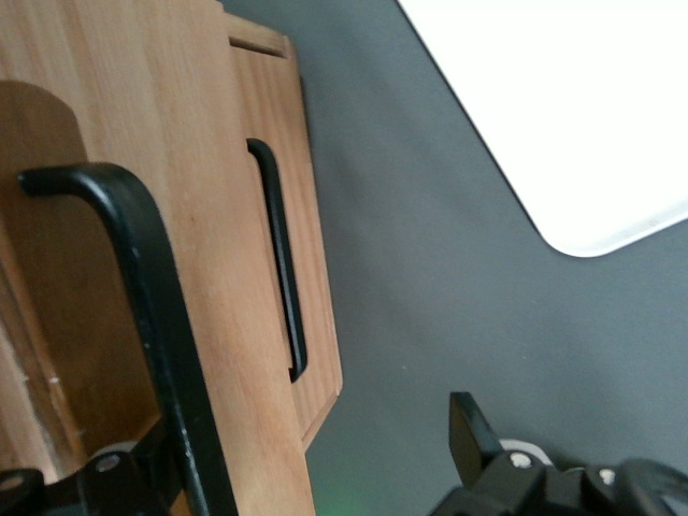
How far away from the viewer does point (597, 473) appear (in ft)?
0.296

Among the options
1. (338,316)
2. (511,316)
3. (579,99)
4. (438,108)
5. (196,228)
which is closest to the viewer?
(196,228)

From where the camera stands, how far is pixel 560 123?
30.0 cm

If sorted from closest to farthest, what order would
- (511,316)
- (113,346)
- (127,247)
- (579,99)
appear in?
(127,247), (113,346), (579,99), (511,316)

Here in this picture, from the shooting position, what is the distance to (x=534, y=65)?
0.294 metres

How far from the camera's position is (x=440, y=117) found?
329 mm

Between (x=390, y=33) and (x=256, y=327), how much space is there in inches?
10.08

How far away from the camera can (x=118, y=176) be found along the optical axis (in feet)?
0.349

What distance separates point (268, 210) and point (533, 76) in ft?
0.699

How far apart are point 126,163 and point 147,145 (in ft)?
0.037

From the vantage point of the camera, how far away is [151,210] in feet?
0.360

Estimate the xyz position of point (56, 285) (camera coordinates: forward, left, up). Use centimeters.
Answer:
(12.3, 8.8, -0.8)

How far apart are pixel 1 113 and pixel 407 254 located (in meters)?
0.304

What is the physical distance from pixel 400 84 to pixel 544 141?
0.119m

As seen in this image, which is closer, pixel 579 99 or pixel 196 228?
pixel 196 228

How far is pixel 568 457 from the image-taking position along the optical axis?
0.386 meters

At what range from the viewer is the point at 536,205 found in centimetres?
32.2

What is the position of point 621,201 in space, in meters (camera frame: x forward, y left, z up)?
(0.302, -0.201, 0.042)

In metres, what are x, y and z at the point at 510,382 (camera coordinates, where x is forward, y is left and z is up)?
(0.382, -0.149, -0.115)

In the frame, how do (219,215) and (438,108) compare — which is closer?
(219,215)

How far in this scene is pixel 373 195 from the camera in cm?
36.9

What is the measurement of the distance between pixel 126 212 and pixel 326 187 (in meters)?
0.288

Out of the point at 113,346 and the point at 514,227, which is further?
the point at 514,227
